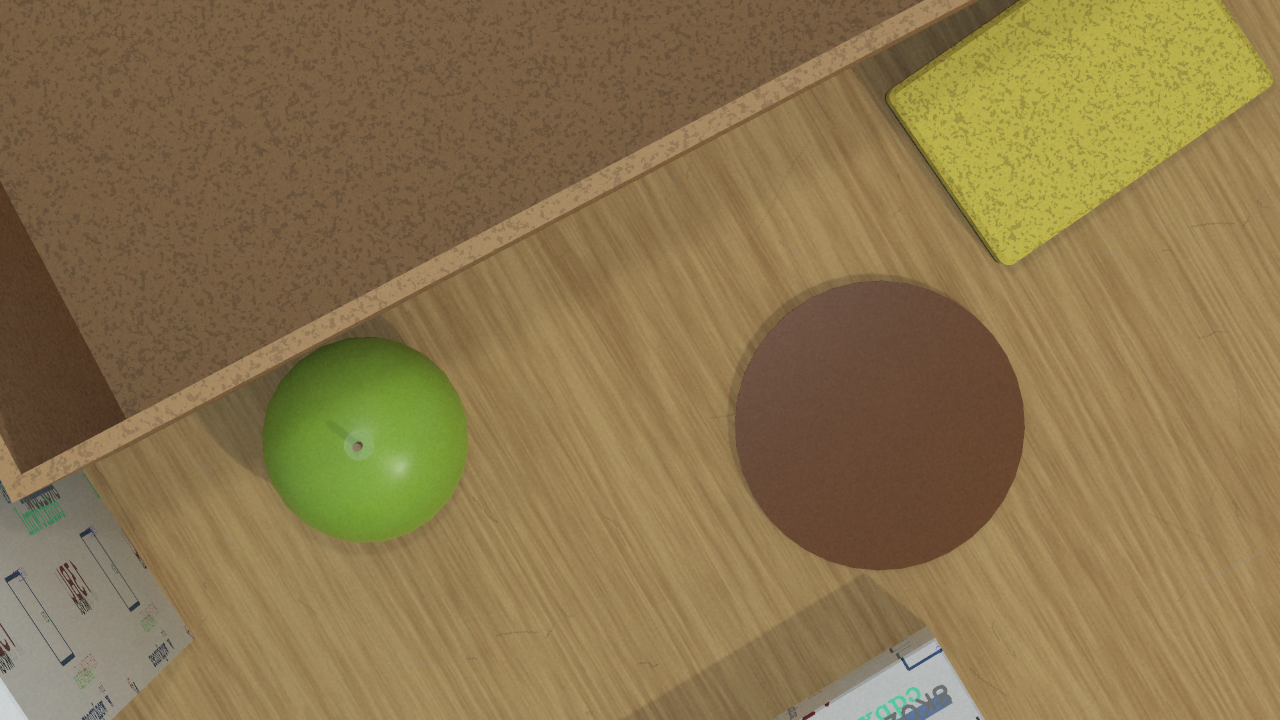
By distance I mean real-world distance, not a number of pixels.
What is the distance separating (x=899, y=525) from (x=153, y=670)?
0.244 meters

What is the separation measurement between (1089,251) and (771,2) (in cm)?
12.7

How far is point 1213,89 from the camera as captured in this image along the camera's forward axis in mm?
1215

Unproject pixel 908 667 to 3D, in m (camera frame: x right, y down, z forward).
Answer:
(0.082, 0.094, 1.213)

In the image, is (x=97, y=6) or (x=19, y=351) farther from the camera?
(x=97, y=6)

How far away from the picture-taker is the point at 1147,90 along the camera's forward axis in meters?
1.215

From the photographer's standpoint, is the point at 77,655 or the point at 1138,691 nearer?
the point at 77,655

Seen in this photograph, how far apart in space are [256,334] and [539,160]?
0.104 m

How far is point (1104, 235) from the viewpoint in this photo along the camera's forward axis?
1.243 meters

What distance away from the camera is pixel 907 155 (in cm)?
124.2

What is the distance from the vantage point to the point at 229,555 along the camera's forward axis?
4.094 ft

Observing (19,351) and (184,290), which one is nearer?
(19,351)

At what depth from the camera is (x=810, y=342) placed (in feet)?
4.071

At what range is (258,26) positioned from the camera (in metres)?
1.238

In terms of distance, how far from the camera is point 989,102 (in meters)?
1.215

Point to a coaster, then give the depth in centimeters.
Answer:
[879, 425], 124.2 centimeters

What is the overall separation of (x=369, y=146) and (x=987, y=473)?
219 millimetres

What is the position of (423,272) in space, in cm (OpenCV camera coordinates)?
(-5.6, -2.3, 102.4)
